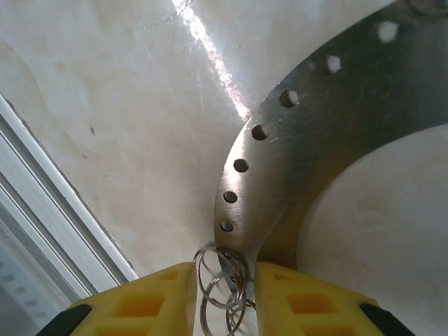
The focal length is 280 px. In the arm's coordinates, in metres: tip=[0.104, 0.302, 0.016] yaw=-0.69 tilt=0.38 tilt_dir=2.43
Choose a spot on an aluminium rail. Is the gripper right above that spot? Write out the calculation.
Aluminium rail: pixel (63, 231)
Going straight down, the gripper lands at: (230, 265)
Error right in the picture ≈ -0.089 m
Error up in the picture ≈ -0.012 m (measured in the arm's xy plane; from this camera angle, the point appears above the landing spot)
Picture right, in the arm's axes = (cos(yaw), sin(yaw)) = (cos(-0.69), sin(-0.69)) = (0.771, -0.637)
Picture up, in the arm's axes = (-sin(yaw), cos(yaw)) = (0.637, 0.771)
Move = error right * picture right + error up * picture up = -0.089 * (0.771, -0.637) + (-0.012) * (0.637, 0.771) = (-0.076, 0.047) m
Goal = tip + move = (0.104, 0.302) + (-0.076, 0.047) = (0.028, 0.349) m
Distance to move = sqrt((-0.076)^2 + 0.047^2) = 0.089 m
Lined up (within 0.02 m)? 0.089 >= 0.02, so no
